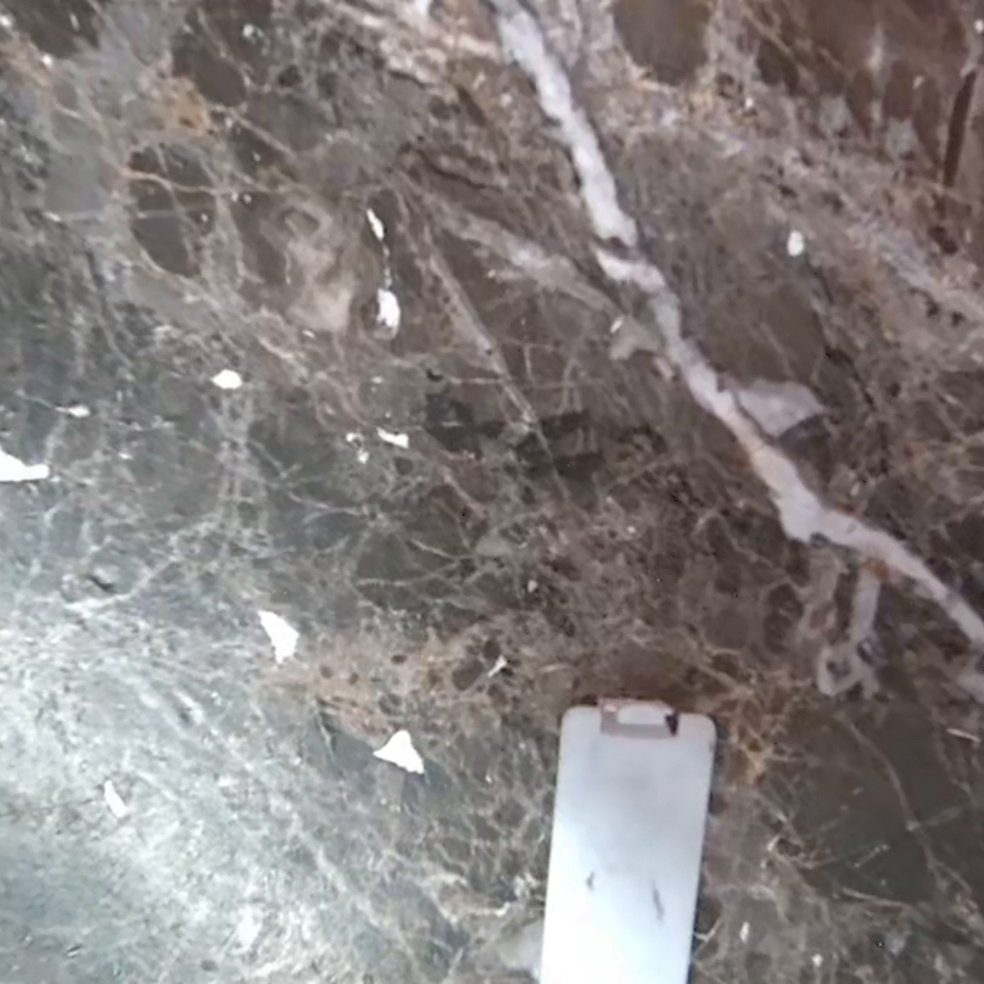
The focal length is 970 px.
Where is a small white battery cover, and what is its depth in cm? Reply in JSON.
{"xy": [622, 829], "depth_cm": 15.9}
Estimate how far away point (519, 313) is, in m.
0.159
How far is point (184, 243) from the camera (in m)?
0.159
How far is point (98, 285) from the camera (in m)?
0.160
